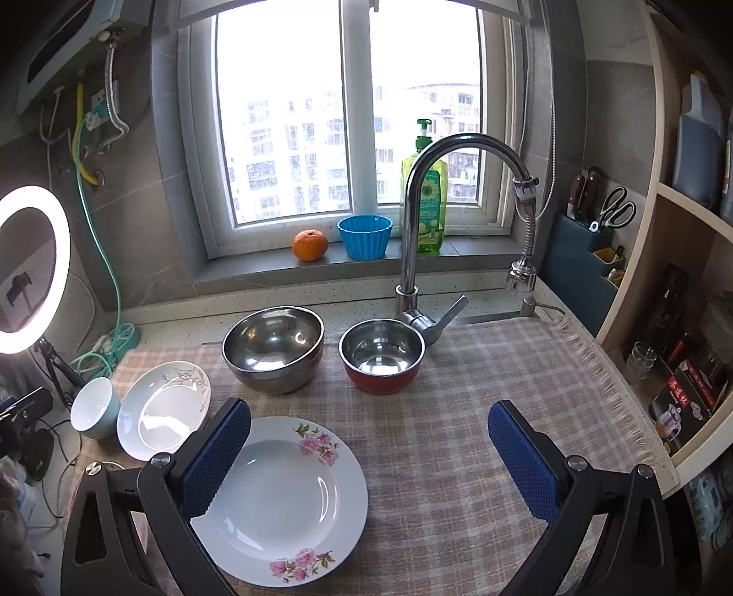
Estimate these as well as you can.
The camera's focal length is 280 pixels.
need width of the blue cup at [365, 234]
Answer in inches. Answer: 3.7in.
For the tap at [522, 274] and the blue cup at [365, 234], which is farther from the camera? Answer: The blue cup.
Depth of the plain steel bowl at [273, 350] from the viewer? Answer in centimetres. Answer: 40.5cm.
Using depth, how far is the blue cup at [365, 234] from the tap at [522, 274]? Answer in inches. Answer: 11.4in.
